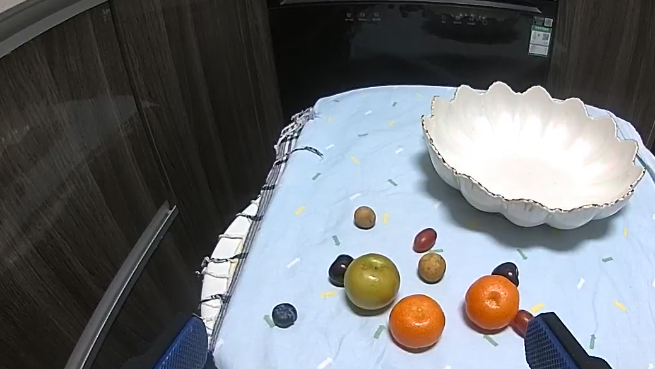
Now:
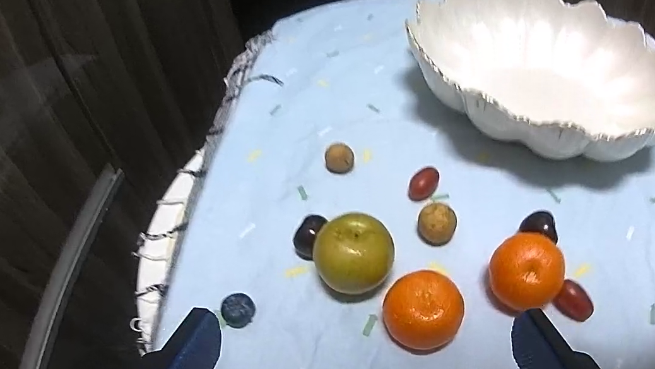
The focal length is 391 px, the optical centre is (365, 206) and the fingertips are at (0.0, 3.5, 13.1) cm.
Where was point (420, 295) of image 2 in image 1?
[415, 309]
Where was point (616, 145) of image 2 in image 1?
[569, 216]
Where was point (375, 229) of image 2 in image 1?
[389, 265]
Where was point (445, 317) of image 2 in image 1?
[431, 324]
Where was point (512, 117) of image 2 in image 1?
[491, 195]
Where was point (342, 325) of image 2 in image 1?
[360, 330]
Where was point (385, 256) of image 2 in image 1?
[394, 284]
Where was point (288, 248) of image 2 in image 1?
[324, 277]
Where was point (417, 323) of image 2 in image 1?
[411, 326]
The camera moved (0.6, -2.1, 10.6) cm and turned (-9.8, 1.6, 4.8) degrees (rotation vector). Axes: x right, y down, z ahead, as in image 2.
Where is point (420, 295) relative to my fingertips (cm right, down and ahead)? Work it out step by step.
Same point in image 1: (415, 309)
Lens distortion: small
Corrected for the turn = (415, 309) rotated by (9.8, -1.6, -4.8) degrees = (408, 236)
Parallax in y = 236 − 295 = -59 px
Pixels from centre = 236 − 206 = 30 px
Depth = (focal length × move down − pixels from centre × move ahead) / parallax = (391 × (-2.1) − 30 × 10.6) / (-59) = (-821.1 − 318) / (-59) = -1139.1 / (-59) = 19.3 cm
Right of the camera = (x − centre x) × depth / focal length = (420 − 365) × 19.3 / 391 = 2.7 cm
Down from the camera = (y − centre y) × depth / focal length = (295 − 206) × 19.3 / 391 = 4.4 cm
From the fingertips = (right, down, depth) − fingertips = (2.7, 4.4, 19.3) − (0.0, 3.5, 13.1) = (2.7, 0.9, 6.2) cm
If I closed now, would that point be between the fingertips? no
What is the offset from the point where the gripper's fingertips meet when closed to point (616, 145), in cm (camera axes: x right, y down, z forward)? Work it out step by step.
Same point in image 1: (569, 216)
Lens distortion: too large to triangulate
Estimated depth ≈ 23.4 cm
Right of the camera ≈ 17.9 cm
Down from the camera ≈ -4.4 cm
From the fingertips = (right, down, depth) − fingertips = (17.9, -4.4, 23.4) − (0.0, 3.5, 13.1) = (17.9, -7.9, 10.3) cm
If I closed now, would that point be between the fingertips? no
